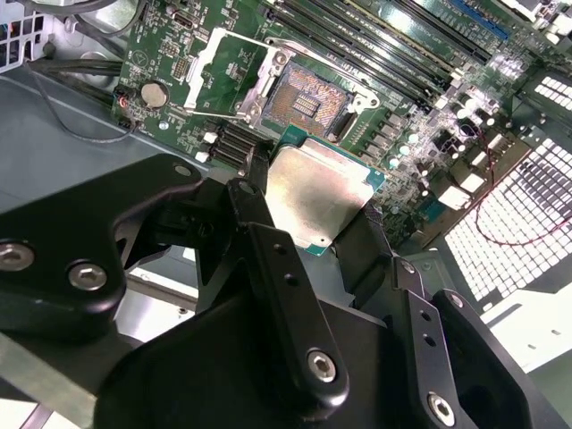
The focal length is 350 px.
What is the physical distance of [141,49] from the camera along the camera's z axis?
0.885 feet

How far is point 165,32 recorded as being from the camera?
0.860ft

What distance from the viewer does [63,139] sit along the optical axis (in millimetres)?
258

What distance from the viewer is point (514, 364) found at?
93 mm

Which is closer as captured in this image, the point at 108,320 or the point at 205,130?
the point at 108,320

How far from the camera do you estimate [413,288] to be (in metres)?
0.11

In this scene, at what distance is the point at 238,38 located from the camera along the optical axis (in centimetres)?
26.3

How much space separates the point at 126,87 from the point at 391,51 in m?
0.21

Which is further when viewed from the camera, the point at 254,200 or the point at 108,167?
the point at 108,167

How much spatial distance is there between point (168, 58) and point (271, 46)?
0.08 meters

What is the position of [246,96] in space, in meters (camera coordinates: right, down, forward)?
(-0.030, -0.091, 0.276)

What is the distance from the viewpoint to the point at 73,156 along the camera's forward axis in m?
0.25

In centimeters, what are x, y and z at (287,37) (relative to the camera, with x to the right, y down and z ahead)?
(0.2, -13.0, 26.1)

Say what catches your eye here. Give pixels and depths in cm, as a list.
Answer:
- green circuit board (153, 46): 26.8 cm
- cpu cover (198, 71): 22.7 cm

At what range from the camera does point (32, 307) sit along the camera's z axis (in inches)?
2.18

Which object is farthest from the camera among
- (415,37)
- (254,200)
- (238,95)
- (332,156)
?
(238,95)

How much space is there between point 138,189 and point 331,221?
8.6cm

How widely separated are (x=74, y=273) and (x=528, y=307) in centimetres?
25.9
